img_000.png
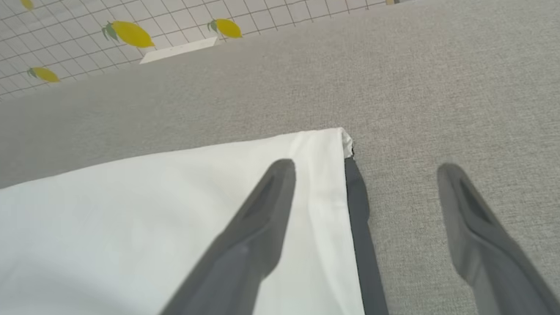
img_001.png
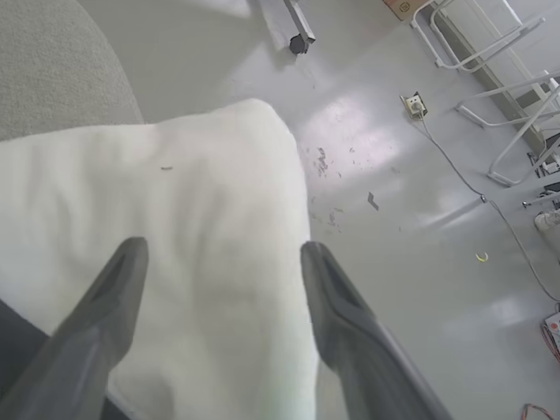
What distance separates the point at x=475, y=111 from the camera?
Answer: Close to 2257 millimeters.
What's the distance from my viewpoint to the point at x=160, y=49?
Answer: The depth is 795 millimeters.
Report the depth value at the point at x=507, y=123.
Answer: Somewhere near 2620 millimeters.
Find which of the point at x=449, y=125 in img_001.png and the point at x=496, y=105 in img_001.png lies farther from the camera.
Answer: The point at x=496, y=105 in img_001.png is the more distant one.
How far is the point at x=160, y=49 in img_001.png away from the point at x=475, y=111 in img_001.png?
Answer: Around 1942 millimeters.
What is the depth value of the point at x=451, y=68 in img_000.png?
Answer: Roughly 265 millimeters.
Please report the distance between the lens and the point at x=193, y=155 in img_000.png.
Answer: Depth: 285 millimeters.
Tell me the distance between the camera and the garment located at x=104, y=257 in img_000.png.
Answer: 258 millimeters or so.
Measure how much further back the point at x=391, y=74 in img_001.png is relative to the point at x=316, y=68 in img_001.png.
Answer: By about 440 millimeters.
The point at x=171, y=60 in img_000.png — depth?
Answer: It's roughly 430 millimeters from the lens.
